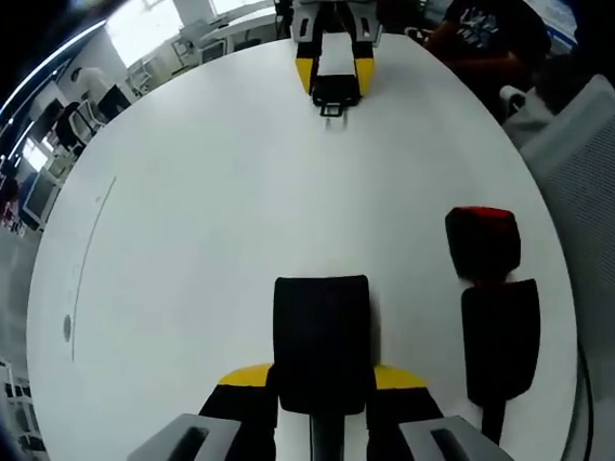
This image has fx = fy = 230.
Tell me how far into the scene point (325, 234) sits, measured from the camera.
15.4 centimetres from the camera.
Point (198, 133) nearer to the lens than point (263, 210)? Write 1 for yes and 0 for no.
0
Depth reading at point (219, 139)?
It's about 22.8 centimetres away.
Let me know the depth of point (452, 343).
Approximately 10.7 centimetres.
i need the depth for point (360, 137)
Its depth is about 19.2 centimetres.
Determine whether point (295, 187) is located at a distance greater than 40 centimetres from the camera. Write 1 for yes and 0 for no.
0
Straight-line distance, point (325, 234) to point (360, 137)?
Around 10.1 centimetres.
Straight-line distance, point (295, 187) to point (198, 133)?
About 16.8 centimetres, straight-line.
